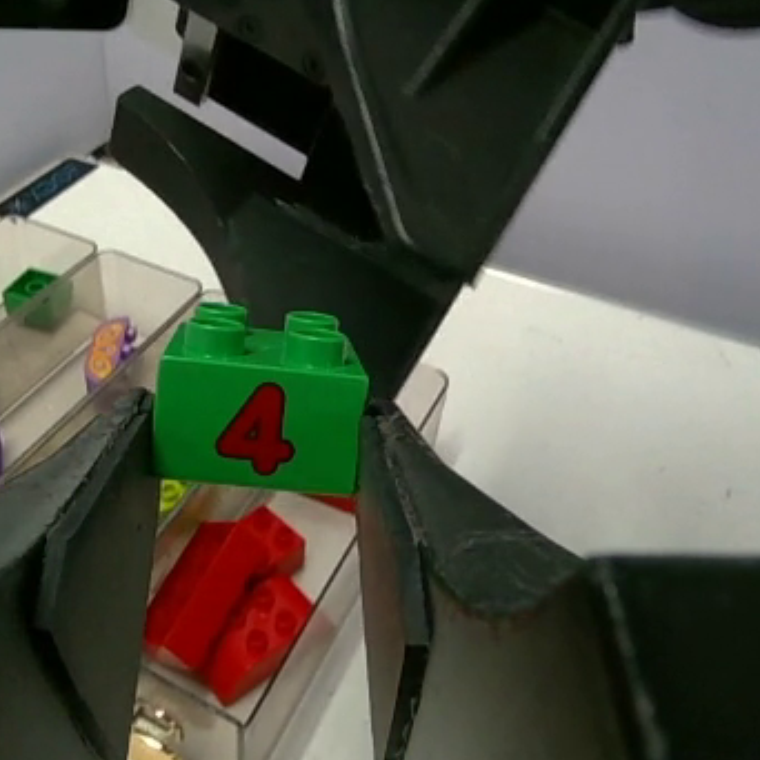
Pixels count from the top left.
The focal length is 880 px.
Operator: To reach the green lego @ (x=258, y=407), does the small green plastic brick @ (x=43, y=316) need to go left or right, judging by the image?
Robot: right
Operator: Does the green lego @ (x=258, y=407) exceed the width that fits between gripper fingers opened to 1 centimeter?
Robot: yes
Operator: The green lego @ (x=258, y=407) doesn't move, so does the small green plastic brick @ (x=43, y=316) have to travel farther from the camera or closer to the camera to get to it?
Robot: closer
